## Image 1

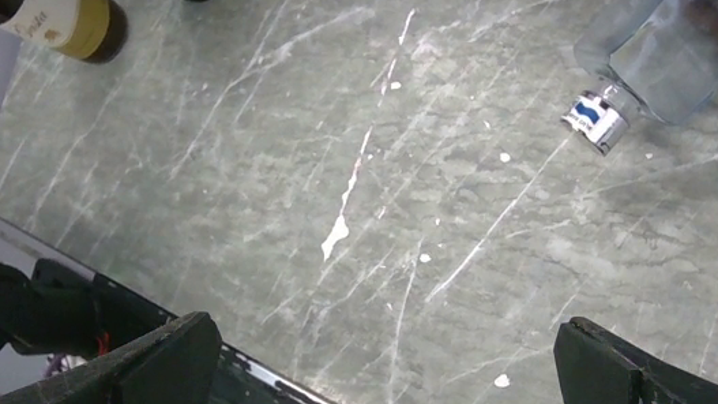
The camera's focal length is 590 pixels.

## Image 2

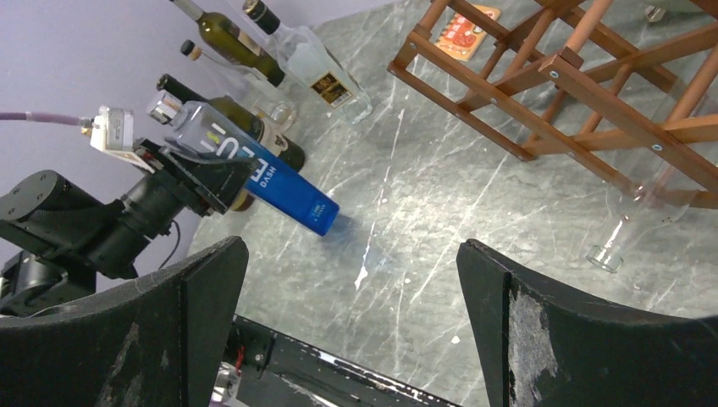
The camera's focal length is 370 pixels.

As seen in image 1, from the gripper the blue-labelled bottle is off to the right.
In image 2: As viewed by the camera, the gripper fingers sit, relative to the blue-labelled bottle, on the right.
